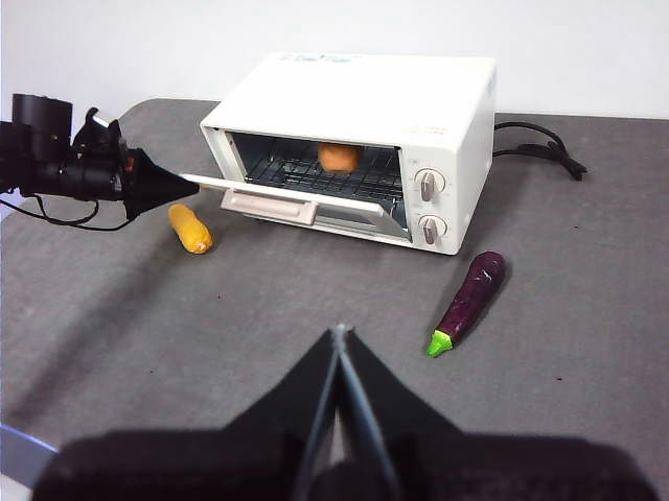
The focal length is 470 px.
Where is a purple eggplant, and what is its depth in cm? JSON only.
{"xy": [470, 301], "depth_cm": 57.8}
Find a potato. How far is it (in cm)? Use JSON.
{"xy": [337, 157], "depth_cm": 62.1}
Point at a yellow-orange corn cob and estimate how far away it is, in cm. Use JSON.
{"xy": [190, 229], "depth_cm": 75.2}
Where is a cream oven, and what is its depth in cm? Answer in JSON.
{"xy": [366, 88], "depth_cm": 63.3}
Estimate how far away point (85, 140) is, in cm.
56.1
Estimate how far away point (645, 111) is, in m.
0.80
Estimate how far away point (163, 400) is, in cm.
59.3
